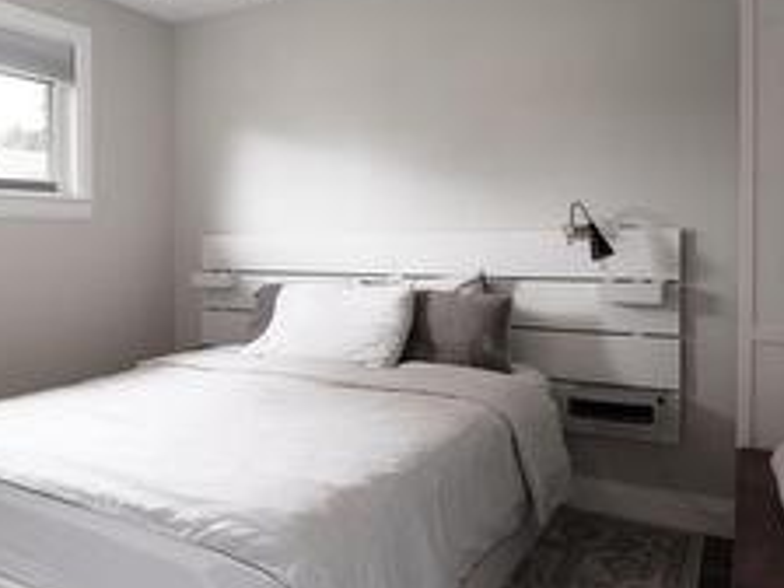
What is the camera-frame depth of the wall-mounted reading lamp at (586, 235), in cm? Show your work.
Opposite edges: (570, 203), (612, 257)
True span across the view ≈ 26.9 cm
Span in the image = √((612 − 570)² + (257 − 203)²) = 68 px
Focal length ≈ 700 px
Distance = focal length × true span ÷ span in the image = 700 × 26.9 ÷ 68 = 276.9 cm
